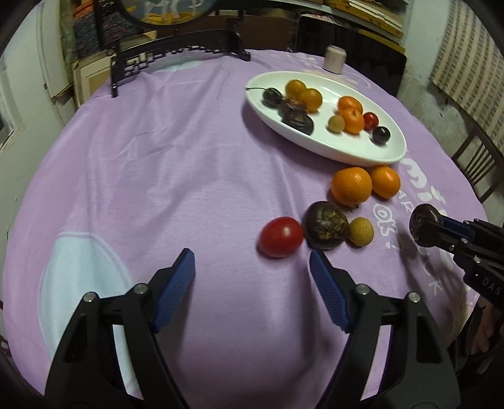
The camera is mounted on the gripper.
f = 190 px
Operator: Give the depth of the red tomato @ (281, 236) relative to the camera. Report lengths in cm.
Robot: It's 13 cm away.
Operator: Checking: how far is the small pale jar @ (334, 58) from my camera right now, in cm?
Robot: It's roughly 43 cm from the lens.
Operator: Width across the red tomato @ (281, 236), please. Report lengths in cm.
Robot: Roughly 3 cm.
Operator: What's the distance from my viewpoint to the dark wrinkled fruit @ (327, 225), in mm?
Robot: I'd say 138 mm.
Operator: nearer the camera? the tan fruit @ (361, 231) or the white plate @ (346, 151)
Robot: It looks like the tan fruit is nearer.
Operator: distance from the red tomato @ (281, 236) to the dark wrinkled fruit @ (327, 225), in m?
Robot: approx 0.04 m
